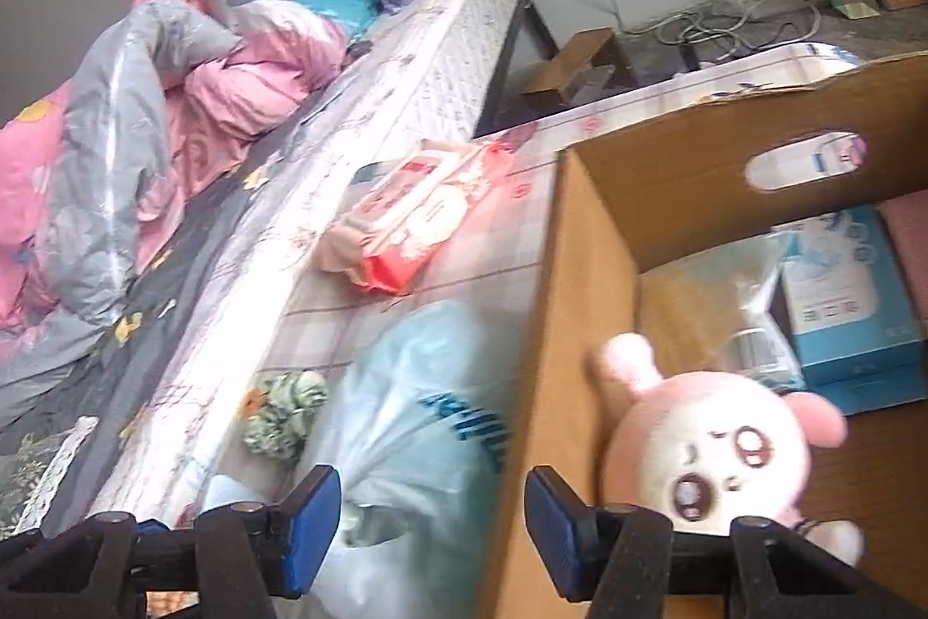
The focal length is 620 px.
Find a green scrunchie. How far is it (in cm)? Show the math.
Pixel: (282, 414)
Edge pixels: (260, 456), (298, 372)
Size in pixels = √((298 - 260)² + (456 - 372)²) = 92 px
Real size ≈ 8.0 cm
Distance from the camera = focal length × real size / size in pixels = 620 × 8.0 / 92 = 53.9 cm
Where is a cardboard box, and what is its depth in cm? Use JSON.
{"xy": [593, 295], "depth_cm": 32.1}
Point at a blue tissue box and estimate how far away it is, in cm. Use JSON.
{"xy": [839, 311], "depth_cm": 27.8}
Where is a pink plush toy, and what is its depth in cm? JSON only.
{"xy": [724, 459], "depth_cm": 22.7}
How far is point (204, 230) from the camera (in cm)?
96.7
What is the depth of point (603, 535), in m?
0.100
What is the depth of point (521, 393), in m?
0.251
